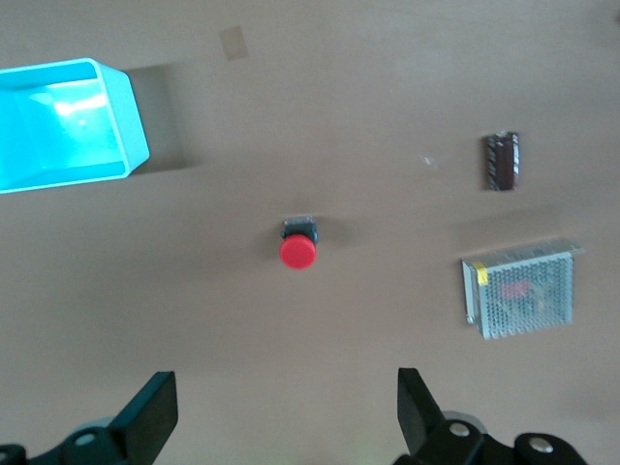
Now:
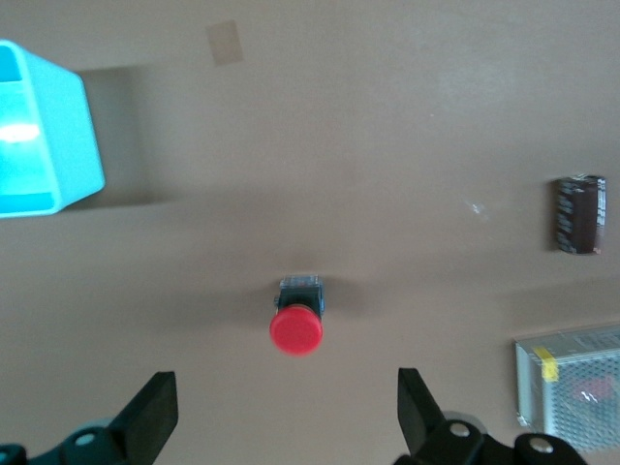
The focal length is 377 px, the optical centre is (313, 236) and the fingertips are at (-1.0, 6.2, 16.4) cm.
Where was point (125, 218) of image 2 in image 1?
[166, 179]
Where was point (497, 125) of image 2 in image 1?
[440, 97]
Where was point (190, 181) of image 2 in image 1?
[213, 149]
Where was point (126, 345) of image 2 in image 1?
[169, 279]
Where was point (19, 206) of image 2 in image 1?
[100, 173]
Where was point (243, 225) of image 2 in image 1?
[255, 180]
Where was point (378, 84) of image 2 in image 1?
[350, 70]
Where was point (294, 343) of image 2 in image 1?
[296, 261]
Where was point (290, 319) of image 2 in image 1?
[293, 244]
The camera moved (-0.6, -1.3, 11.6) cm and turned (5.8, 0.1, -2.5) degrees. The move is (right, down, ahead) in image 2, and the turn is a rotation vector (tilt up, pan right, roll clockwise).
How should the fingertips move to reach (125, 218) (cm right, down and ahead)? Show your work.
In image 1: (166, 179)
Lens distortion: small
With the camera's turn undone = (166, 179) rotated by (-5.8, -0.1, 2.5) degrees = (169, 211)
Shift in x = 169 - 125 = 44 px
Pixels from centre = 169 - 313 = -144 px
Depth = (focal length * move right - pixels from centre * move ahead) / shift = (377 * (-0.6) - (-144) * 11.6) / 44 = (-226.2 - (-1670.4)) / 44 = 1444.2 / 44 = 32.8 cm
Right of the camera = (x - centre x) * depth / focal length = (125 - 313) * 32.8 / 377 = -16.4 cm
Down from the camera = (y - centre y) * depth / focal length = (218 - 236) * 32.8 / 377 = -1.6 cm
From the fingertips = (right, down, depth) - fingertips = (-16.4, -1.6, 32.8) - (-1.0, 6.2, 16.4) = (-15.4, -7.8, 16.4) cm
Is that point where the fingertips would close? no
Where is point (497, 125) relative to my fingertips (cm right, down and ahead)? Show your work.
In image 1: (440, 97)
Lens distortion: small
With the camera's turn undone = (440, 97) rotated by (-5.8, -0.1, 2.5) degrees = (440, 144)
Shift in x = 440 - 497 = -57 px
Pixels from centre = 440 - 313 = 127 px
Depth = (focal length * move right - pixels from centre * move ahead) / shift = (377 * (-0.6) - 127 * 11.6) / (-57) = (-226.2 - 1473.2) / (-57) = -1699.4 / (-57) = 29.8 cm
Right of the camera ≈ 14.7 cm
Down from the camera ≈ -8.9 cm
From the fingertips = (right, down, depth) - fingertips = (14.7, -8.9, 29.8) - (-1.0, 6.2, 16.4) = (15.7, -15.1, 13.4) cm
Is that point where the fingertips would close? no
